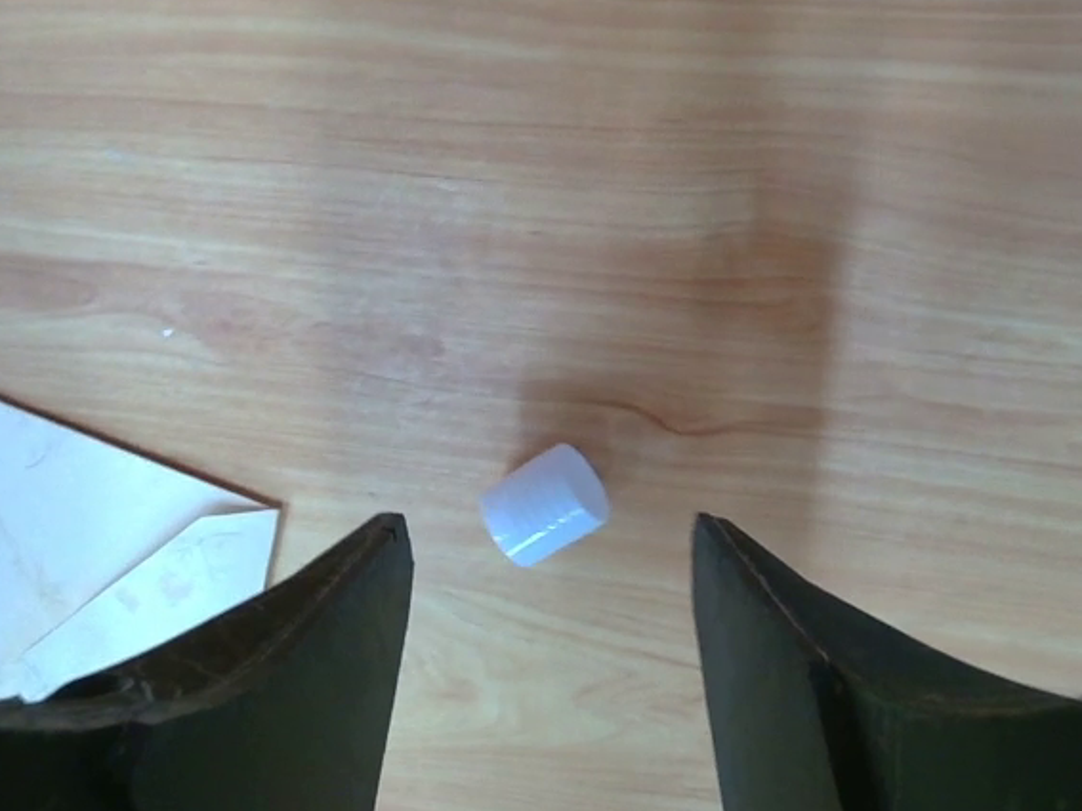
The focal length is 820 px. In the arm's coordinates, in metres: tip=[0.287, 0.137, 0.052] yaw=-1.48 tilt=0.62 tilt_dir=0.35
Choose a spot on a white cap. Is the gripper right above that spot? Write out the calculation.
White cap: pixel (544, 506)
Going straight down, the gripper lands at: (546, 490)
Gap right in the image ≈ 0.000 m
Gap up in the image ≈ -0.003 m
Image right, in the arm's axes = (cos(yaw), sin(yaw)) = (cos(-1.48), sin(-1.48)) = (0.091, -0.996)
Image up, in the arm's axes = (-sin(yaw), cos(yaw)) = (0.996, 0.091)
Move = gap right × image right + gap up × image up = 0.000 × (0.091, -0.996) + (-0.003) × (0.996, 0.091) = (-0.003, 0.000) m
Goal = tip + move = (0.287, 0.137) + (-0.003, 0.000) = (0.284, 0.137) m
Distance to move = √((-0.003)² + 0.000²) = 0.003 m
Lined up (within 0.02 m)? 0.003 < 0.02, so yes
